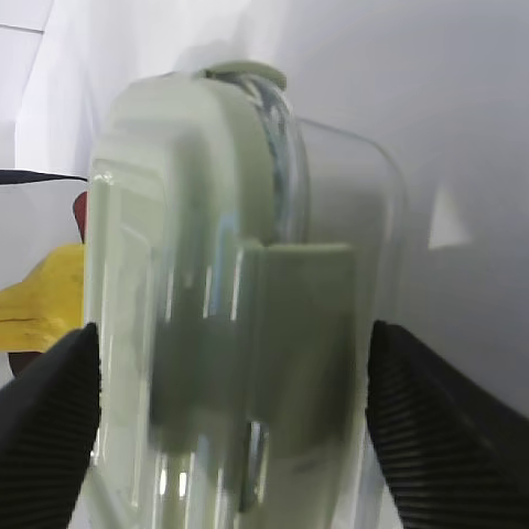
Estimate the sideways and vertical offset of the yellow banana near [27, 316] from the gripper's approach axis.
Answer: 10.3 cm left, 7.7 cm down
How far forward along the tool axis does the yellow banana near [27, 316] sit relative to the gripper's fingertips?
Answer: 14.4 cm
